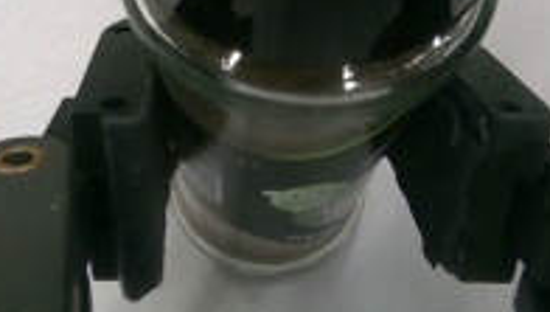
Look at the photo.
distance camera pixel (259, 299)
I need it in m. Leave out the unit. 0.126
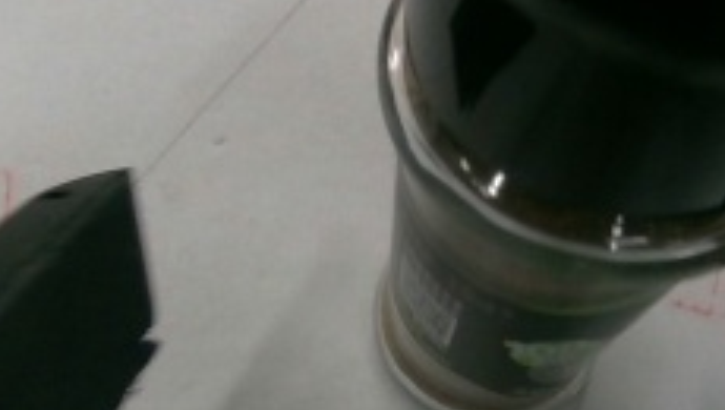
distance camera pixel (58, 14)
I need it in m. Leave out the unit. 0.171
